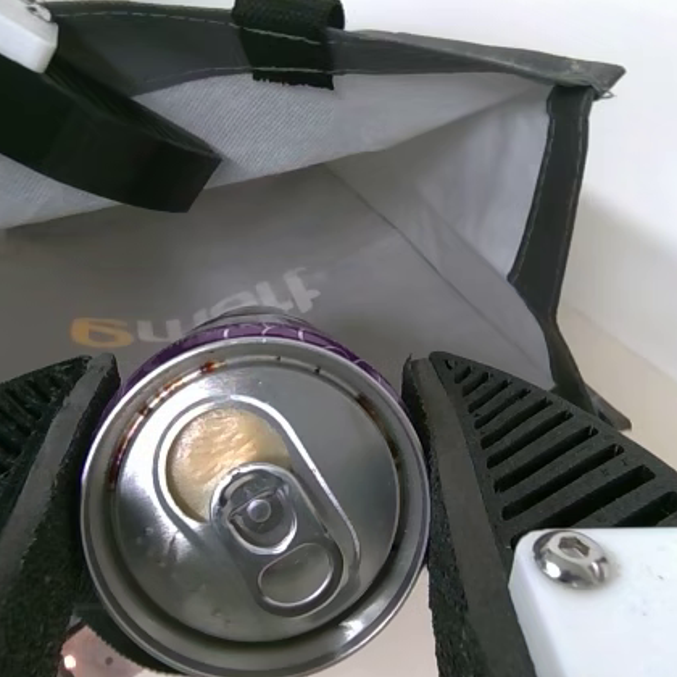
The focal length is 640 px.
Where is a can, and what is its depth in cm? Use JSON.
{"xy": [255, 494], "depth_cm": 9.5}
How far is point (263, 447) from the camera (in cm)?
9.8
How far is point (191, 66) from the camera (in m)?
0.193
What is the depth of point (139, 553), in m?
0.097
